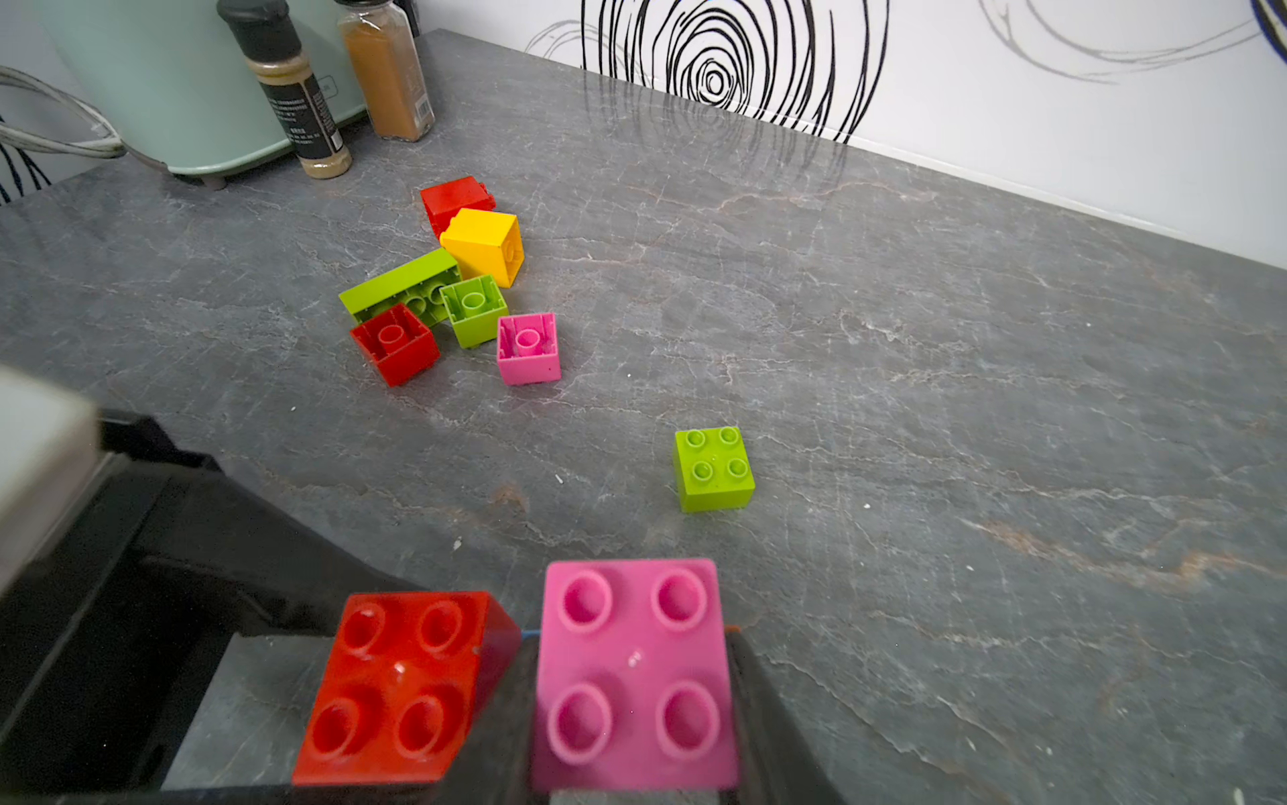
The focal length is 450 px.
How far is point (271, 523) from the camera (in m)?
0.11
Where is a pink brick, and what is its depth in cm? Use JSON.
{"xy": [632, 669], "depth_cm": 7.2}
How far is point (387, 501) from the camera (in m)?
0.21
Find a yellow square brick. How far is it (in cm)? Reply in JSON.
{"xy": [480, 239], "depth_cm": 28.3}
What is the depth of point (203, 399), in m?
0.24
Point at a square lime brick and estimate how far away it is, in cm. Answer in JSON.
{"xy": [712, 467], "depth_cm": 20.7}
